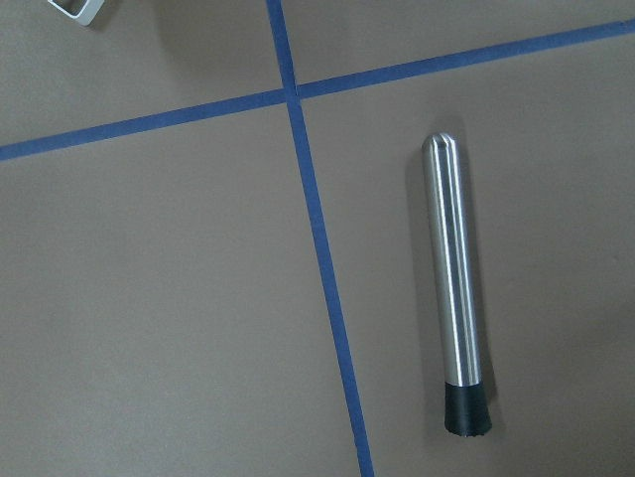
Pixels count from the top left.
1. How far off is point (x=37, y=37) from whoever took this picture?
Approximately 31.5 cm
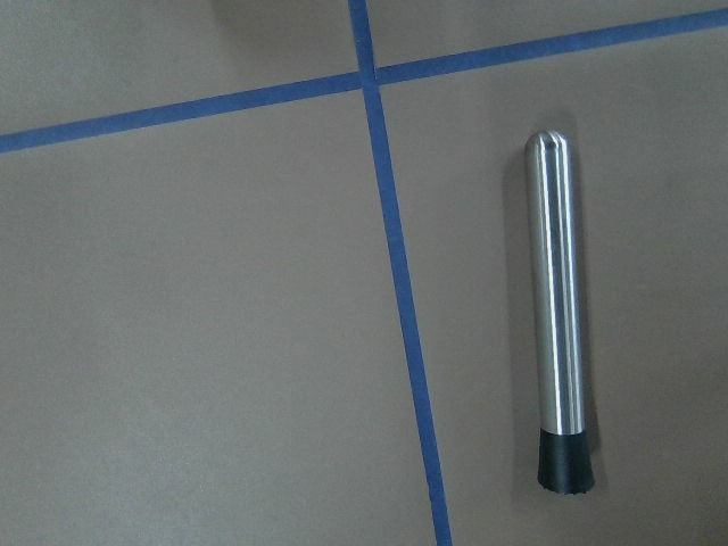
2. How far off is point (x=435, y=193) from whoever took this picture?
Approximately 31.3 cm
